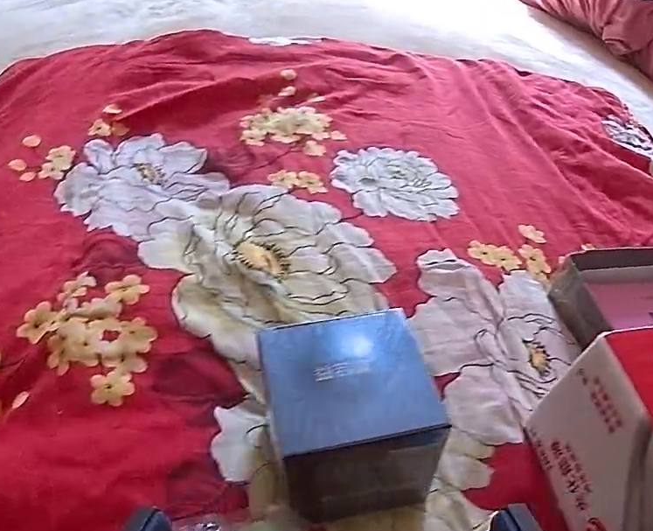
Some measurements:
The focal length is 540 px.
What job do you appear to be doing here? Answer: I seem to be handling or unpacking boxes on a bed, probably reaching for the blue one, though one photo can't confirm it.
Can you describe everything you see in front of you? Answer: I see a red cloth with large white flowers and small yellow ones, spread over a white surface like a bed. A shiny dark blue box sits on it near the bottom centre, and at the right edge there is a white and red box with red writing beside an open grey box with a pink inside. Some pinkish-red fabric is bunched up in the top right corner.
Which one is closer up, the dark blue box at pixel (x=354, y=413) or the point at (x=525, y=315)? Tell me briefly. Answer: The dark blue box at pixel (x=354, y=413).
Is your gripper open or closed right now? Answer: It looks open, with its two dark tips spread well apart at the bottom of the view.
Tell me the distance from the viewpoint to the point at (x=377, y=505). A rough figure will do. Tell me briefly. Answer: Looks like 244 millimeters.
Are the camera and the point at (x=53, y=152) less than 670 millimeters apart? Answer: yes
How far is the red floral blanket at pixel (x=9, y=461) from where the picture was taken? A rough figure will do. Answer in a sentence. Answer: That's 230 millimeters.
